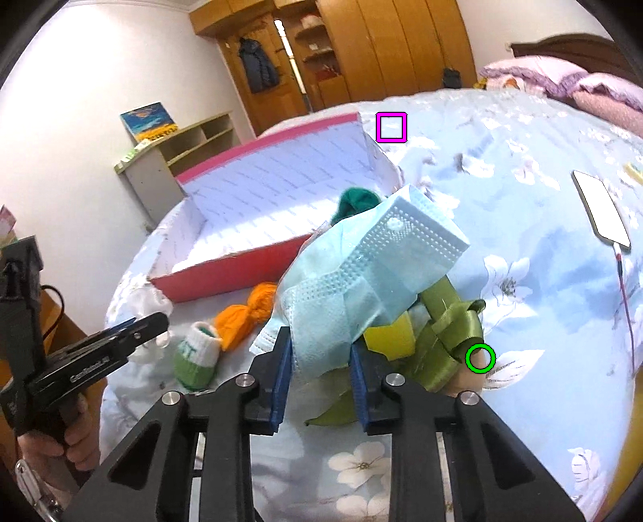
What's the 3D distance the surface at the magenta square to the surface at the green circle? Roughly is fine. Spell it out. Fifty-six centimetres
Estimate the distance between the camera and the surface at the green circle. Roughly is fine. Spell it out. Eleven centimetres
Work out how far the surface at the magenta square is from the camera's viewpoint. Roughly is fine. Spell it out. Fifty centimetres
